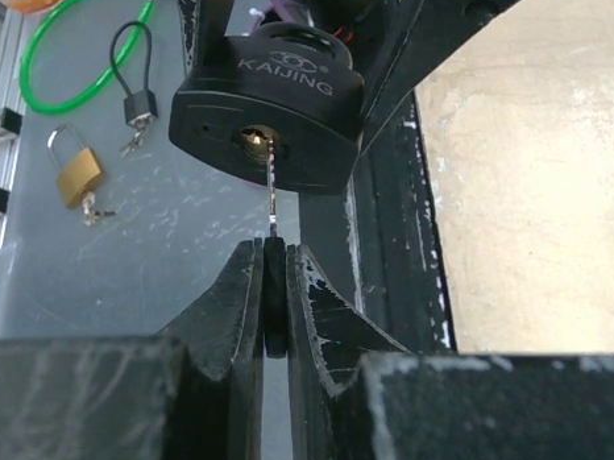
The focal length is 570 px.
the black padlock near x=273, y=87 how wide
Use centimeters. 5.5 centimeters
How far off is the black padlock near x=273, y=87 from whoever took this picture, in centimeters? 17.0 centimeters
